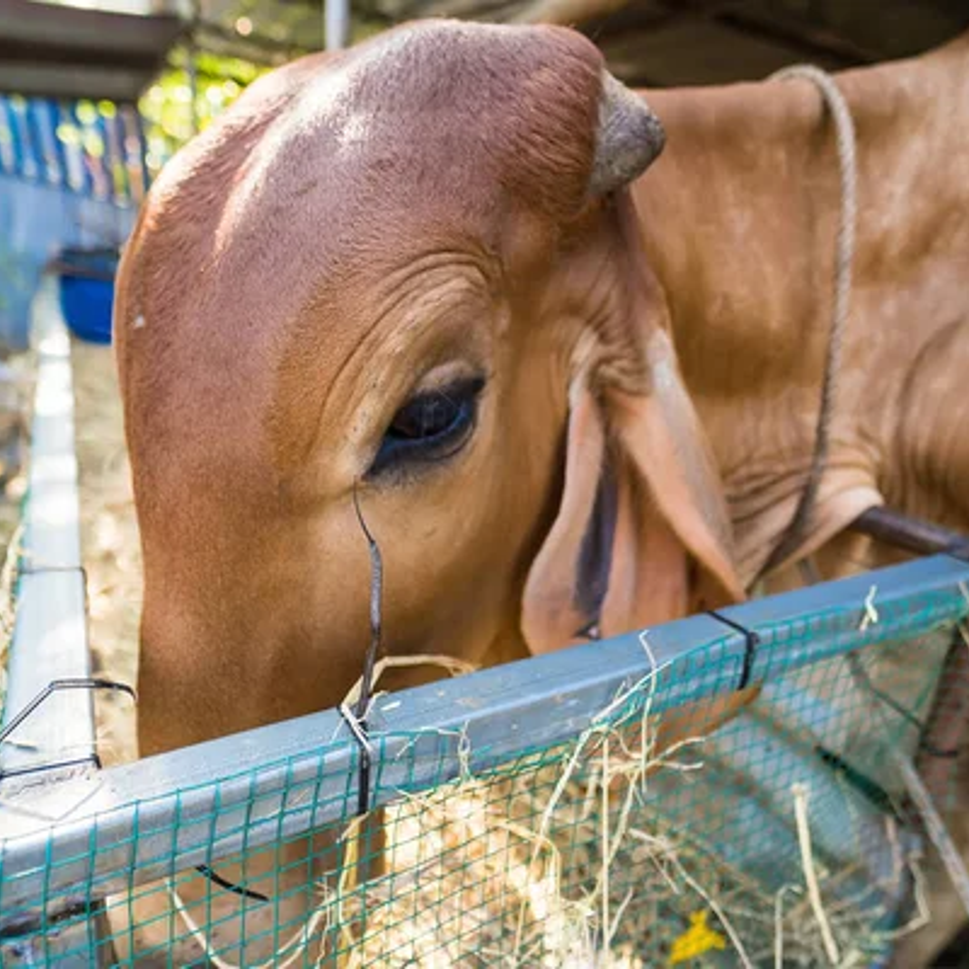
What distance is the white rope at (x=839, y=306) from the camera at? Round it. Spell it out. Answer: One hundred twenty centimetres.
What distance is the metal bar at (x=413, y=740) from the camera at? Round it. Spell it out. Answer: Seventy-five centimetres.
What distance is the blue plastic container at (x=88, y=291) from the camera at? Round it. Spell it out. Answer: Three hundred thirty-one centimetres.
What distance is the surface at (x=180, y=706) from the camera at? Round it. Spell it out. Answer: Eighty-seven centimetres.
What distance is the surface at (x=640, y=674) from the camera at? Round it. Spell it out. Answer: Eighty-three centimetres.
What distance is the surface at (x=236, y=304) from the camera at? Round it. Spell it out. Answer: Eighty-two centimetres.
